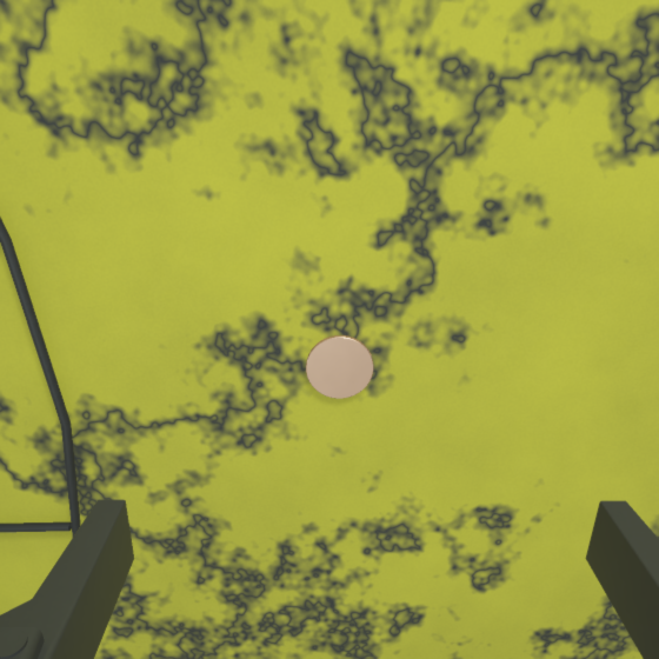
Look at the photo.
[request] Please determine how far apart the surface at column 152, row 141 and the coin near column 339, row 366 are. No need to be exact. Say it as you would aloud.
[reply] Nine centimetres
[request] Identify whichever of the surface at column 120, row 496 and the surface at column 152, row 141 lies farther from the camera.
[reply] The surface at column 120, row 496
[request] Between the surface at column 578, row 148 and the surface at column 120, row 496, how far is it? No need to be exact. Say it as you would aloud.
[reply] Nineteen centimetres
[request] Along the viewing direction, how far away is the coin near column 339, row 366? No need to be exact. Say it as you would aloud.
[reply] Eighteen centimetres
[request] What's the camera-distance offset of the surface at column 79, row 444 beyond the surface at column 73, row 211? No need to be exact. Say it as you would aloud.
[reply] Three centimetres
